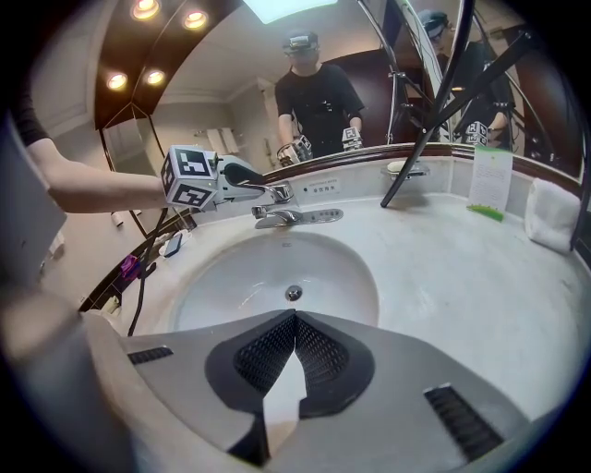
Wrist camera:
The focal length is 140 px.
For the point at column 329, row 189 and the point at column 362, row 176, how much farther from the camera is the first?
a) 5.8 centimeters
b) 3.0 centimeters
Answer: a
For the basin at column 240, row 277 and the point at column 318, row 239, how much farther from the camera is the first?
a) 3.8 centimeters
b) 16.4 centimeters
c) 7.9 centimeters
Answer: c
For the point at column 249, row 153 and the point at column 255, row 225, how much farther from the camera is the first?
a) 89.7 centimeters
b) 41.9 centimeters
c) 61.3 centimeters
d) 131.2 centimeters
Answer: d
For the point at column 213, row 243 and the point at column 186, row 296, how much farther from the camera is the first?
a) 74.1 centimeters
b) 27.6 centimeters
c) 45.2 centimeters
d) 16.8 centimeters
Answer: d
